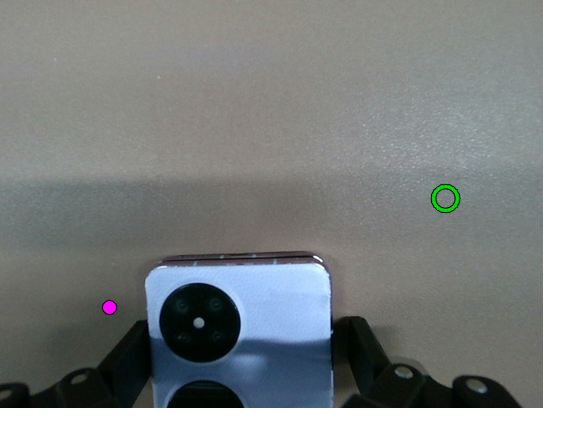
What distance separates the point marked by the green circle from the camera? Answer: 5 inches, roughly.
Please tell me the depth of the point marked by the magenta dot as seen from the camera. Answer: It's about 6 inches away.
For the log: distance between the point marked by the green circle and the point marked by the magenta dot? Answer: Best guess: 6 inches.
